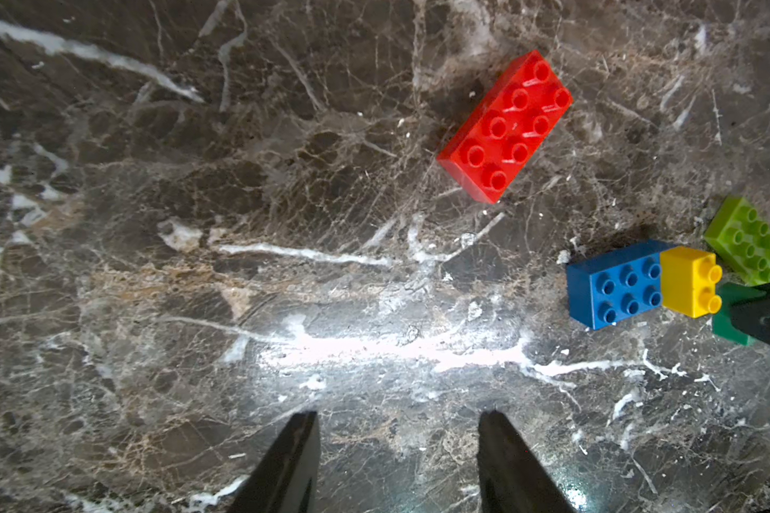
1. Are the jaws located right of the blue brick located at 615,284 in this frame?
No
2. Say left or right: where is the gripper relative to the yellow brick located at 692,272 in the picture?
left
